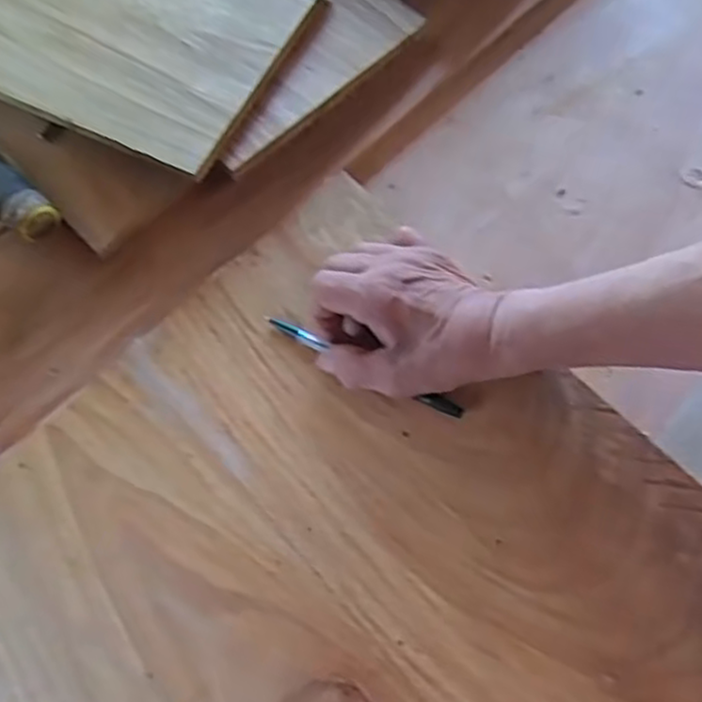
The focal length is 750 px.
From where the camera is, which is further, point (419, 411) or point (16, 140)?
point (16, 140)

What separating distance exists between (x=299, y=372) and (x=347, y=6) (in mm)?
313

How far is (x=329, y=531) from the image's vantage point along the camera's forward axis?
49.6cm

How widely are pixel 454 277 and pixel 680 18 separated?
1.111 ft

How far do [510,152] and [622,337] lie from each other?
0.217 meters

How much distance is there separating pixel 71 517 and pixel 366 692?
0.714ft

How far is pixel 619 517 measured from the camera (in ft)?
1.584

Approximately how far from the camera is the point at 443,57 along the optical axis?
594 millimetres

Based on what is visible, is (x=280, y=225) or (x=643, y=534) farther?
(x=280, y=225)

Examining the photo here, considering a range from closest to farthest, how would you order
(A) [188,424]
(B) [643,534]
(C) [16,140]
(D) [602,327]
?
(D) [602,327] → (B) [643,534] → (A) [188,424] → (C) [16,140]

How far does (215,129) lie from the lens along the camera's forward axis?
54.1 cm

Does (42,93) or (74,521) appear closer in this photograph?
(74,521)

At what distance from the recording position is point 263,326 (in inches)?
21.26

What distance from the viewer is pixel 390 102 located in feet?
1.914

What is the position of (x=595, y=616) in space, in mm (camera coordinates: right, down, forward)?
(145, 155, 466)

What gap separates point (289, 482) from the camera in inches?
20.01

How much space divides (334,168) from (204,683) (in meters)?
0.363

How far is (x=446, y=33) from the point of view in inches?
23.45

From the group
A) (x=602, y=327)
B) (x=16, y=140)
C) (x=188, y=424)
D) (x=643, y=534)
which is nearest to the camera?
(x=602, y=327)

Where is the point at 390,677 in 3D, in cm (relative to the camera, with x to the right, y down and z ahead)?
(2.3, 18.9, 46.7)

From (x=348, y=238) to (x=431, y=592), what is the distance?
250 mm

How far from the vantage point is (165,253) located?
0.557m

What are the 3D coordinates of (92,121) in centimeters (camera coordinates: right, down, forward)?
(-19.6, -17.4, 55.2)
